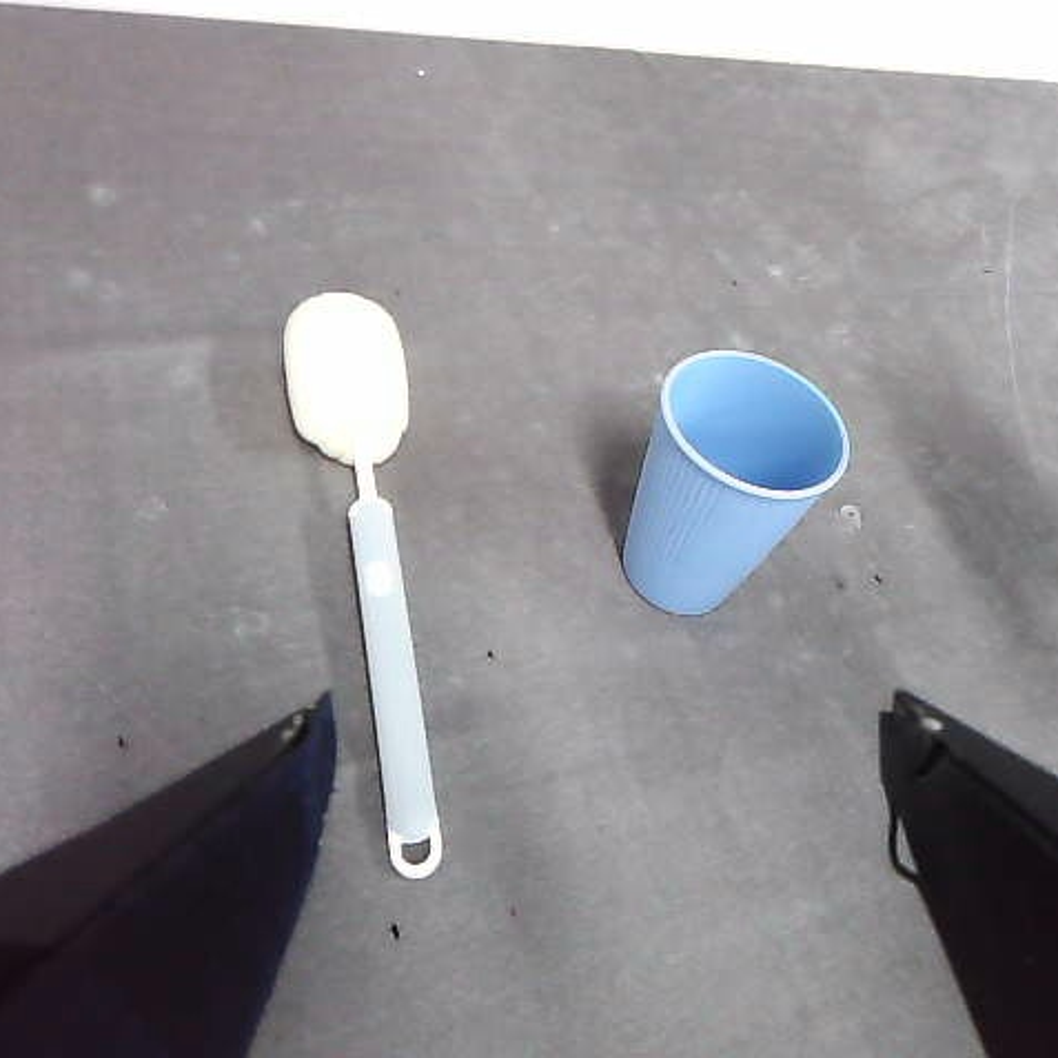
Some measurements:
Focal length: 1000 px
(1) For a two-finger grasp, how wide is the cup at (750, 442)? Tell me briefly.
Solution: The cup at (750, 442): about 7.2 cm.
